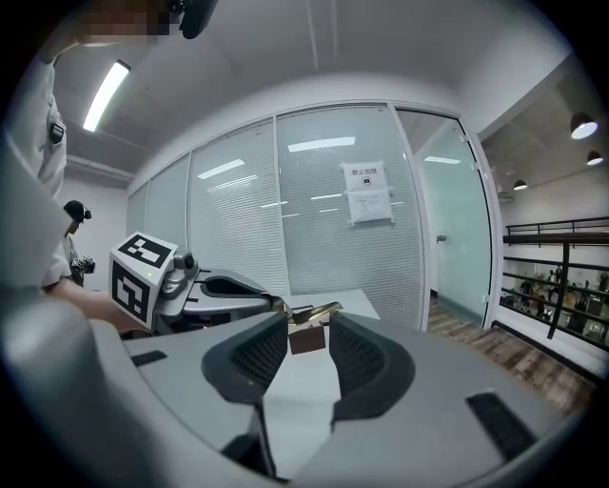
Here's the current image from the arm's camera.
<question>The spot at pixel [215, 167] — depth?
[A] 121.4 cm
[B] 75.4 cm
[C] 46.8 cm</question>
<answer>[A] 121.4 cm</answer>
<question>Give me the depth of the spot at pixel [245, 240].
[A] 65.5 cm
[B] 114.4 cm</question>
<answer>[B] 114.4 cm</answer>
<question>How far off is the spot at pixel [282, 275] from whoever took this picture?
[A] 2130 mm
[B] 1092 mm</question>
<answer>[B] 1092 mm</answer>
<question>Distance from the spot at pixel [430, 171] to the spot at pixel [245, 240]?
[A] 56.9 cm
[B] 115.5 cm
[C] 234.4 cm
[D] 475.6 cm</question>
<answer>[C] 234.4 cm</answer>
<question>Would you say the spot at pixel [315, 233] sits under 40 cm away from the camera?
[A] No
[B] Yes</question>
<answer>[A] No</answer>
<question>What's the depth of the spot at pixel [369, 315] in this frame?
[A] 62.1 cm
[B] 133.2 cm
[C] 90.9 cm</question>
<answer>[A] 62.1 cm</answer>
